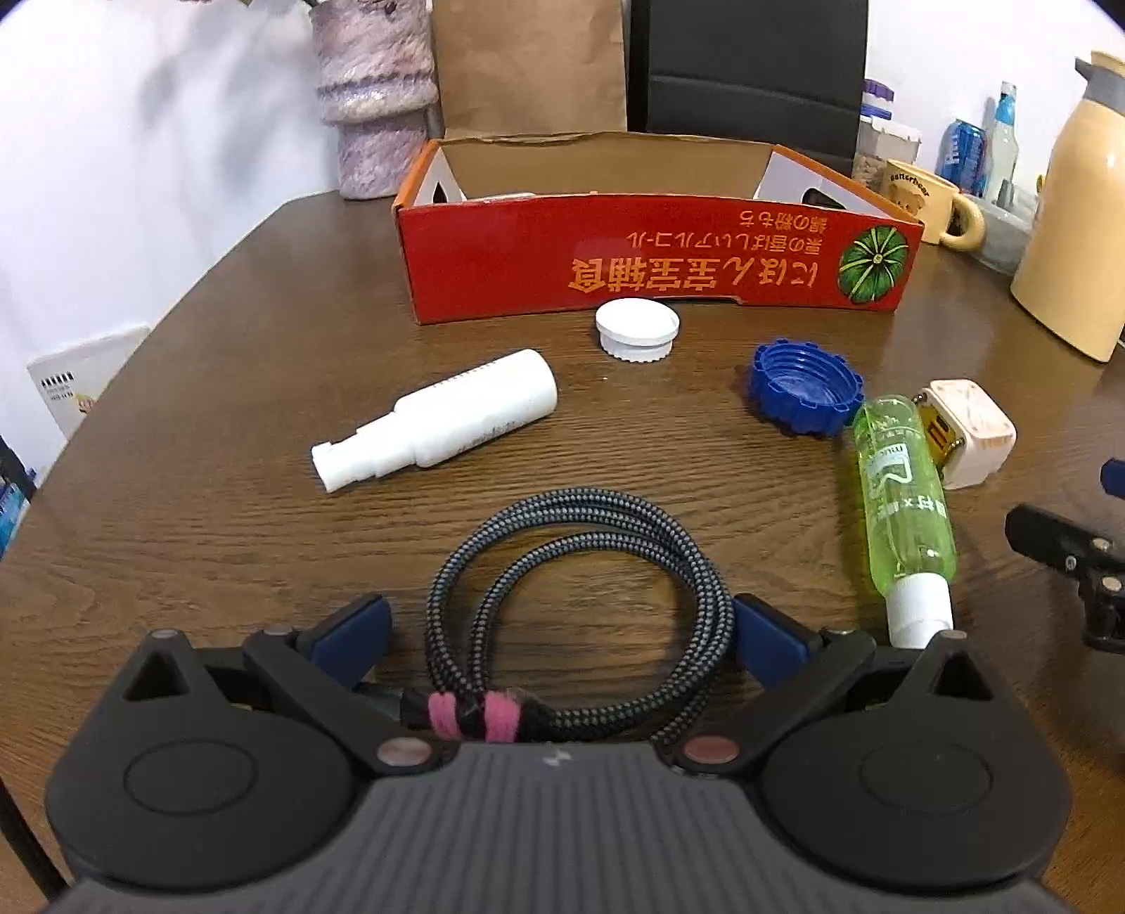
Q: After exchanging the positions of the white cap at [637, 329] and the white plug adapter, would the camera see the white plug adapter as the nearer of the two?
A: No.
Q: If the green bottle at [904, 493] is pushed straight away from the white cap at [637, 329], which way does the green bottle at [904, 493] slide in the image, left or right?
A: Right.
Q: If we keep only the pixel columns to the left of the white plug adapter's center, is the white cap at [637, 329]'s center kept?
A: Yes.
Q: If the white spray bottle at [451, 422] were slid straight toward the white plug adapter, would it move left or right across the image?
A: Right.
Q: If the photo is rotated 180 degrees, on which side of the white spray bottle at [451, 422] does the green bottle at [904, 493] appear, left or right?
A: Left.
